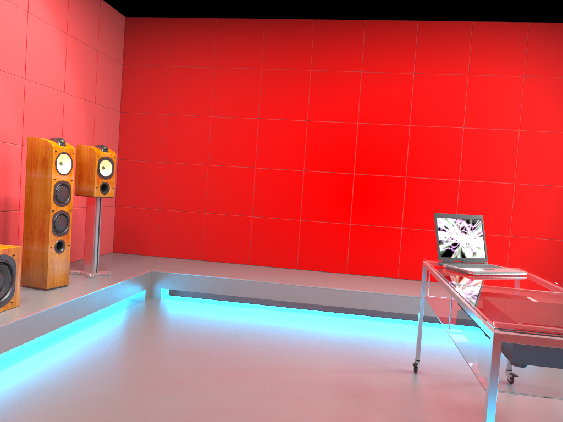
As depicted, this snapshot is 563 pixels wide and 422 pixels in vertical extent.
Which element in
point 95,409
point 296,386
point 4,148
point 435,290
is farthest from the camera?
point 435,290

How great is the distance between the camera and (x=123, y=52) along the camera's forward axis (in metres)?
5.15

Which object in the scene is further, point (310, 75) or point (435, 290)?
point (310, 75)

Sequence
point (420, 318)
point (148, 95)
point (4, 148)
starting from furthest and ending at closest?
point (148, 95) > point (4, 148) > point (420, 318)

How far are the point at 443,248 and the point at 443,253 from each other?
3 cm

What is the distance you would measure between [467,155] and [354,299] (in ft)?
5.95

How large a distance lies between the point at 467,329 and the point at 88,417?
1709 millimetres

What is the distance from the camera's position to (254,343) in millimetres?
3282

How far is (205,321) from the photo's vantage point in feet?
12.2

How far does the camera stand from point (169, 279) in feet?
14.1

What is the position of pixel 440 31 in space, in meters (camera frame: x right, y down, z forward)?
(1.51, -1.71, 4.65)

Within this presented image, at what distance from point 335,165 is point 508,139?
163 cm

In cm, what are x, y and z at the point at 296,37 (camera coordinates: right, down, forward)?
(15, -173, 486)

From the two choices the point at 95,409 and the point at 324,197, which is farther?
the point at 324,197

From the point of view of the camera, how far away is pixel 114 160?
397cm

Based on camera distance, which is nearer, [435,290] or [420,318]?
[420,318]

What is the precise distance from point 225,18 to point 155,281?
8.90 feet

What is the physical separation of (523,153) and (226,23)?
10.4 feet

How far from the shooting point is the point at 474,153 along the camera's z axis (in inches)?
182

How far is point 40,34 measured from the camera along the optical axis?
3.83 meters

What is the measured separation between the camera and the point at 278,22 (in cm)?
488

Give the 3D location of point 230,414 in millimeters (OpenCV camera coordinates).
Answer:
(-237, 935, 2244)

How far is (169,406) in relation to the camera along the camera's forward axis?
228 cm
